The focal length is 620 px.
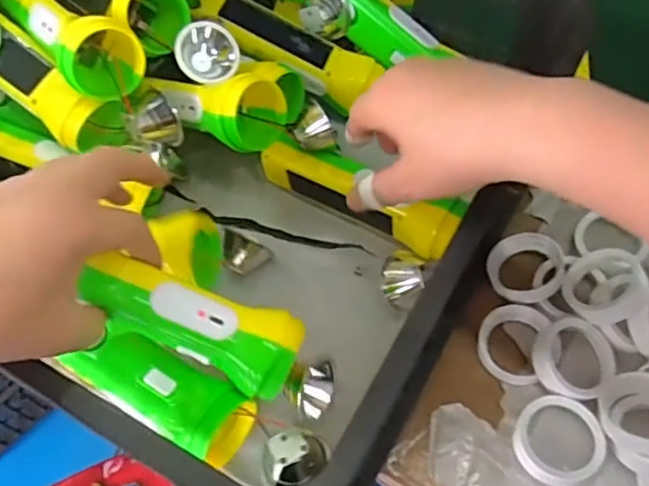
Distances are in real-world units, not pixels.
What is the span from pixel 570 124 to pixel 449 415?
217 millimetres

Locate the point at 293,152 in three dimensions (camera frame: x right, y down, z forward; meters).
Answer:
(-0.022, -0.065, 0.445)

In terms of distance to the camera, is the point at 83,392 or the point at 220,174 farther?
the point at 220,174

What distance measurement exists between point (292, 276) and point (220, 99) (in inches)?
5.41

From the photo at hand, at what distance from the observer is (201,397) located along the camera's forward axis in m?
0.36

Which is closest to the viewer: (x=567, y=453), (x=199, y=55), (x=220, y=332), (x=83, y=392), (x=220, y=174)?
(x=83, y=392)

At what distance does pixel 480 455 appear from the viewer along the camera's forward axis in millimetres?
385

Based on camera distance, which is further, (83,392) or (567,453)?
(567,453)

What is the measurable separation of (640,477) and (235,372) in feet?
0.82

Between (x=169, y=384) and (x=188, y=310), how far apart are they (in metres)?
0.06

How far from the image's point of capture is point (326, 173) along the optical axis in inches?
17.58

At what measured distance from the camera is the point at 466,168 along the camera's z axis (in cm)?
28.8

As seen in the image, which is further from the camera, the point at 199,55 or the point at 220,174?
the point at 220,174

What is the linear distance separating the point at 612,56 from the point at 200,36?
24.06 inches

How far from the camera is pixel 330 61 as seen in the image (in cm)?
47.1

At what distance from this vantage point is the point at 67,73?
0.37 m

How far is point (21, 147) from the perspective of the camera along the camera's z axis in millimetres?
423

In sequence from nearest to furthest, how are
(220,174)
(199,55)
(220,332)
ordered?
(220,332) → (199,55) → (220,174)

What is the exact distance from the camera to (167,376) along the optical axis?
0.37 meters

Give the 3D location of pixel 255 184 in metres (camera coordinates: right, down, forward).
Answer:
(-0.054, -0.046, 0.484)

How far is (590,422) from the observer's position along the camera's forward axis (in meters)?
0.38

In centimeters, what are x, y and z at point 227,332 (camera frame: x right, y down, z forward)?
(-5.3, 4.9, 34.0)

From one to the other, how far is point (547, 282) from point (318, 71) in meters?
0.23
